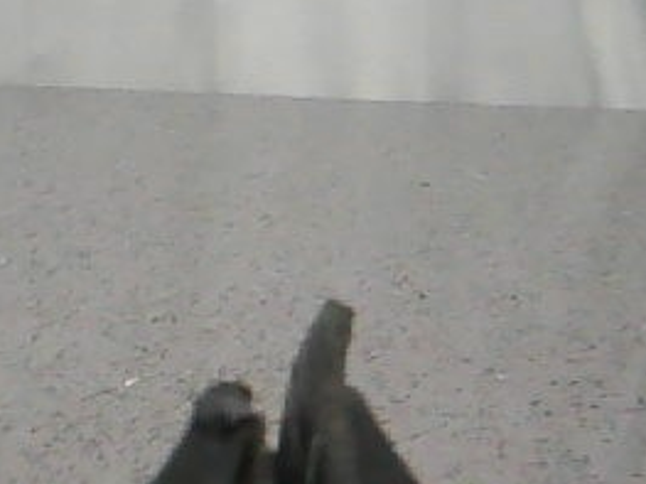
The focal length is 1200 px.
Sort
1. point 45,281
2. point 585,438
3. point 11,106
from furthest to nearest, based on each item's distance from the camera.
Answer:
point 11,106 > point 45,281 > point 585,438

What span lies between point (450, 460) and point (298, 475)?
0.26 meters

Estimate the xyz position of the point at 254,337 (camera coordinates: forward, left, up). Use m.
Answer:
(0.441, 0.025, -0.035)

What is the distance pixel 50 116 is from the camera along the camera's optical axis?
0.72 meters

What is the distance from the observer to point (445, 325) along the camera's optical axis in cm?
45.9

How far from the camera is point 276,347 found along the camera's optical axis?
17.02 inches

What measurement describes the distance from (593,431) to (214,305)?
0.505 feet

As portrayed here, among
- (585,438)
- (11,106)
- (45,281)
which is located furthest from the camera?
(11,106)

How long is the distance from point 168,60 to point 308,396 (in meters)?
0.69

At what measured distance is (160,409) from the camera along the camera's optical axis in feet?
1.26

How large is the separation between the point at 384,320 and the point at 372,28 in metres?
0.37

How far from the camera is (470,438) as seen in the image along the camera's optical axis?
37.9 centimetres

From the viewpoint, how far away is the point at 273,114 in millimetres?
754

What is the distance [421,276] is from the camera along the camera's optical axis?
1.661 feet

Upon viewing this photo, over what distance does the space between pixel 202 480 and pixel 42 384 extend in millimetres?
310

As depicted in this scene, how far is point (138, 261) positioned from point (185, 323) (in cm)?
6.6

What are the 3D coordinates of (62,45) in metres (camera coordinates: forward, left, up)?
(0.782, 0.171, 0.129)

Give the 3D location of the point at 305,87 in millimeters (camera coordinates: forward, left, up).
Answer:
(799, 11, 103)

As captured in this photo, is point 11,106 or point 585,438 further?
point 11,106

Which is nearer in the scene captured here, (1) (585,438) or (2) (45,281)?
(1) (585,438)

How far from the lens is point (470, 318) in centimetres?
46.7

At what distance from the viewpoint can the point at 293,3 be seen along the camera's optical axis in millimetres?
777
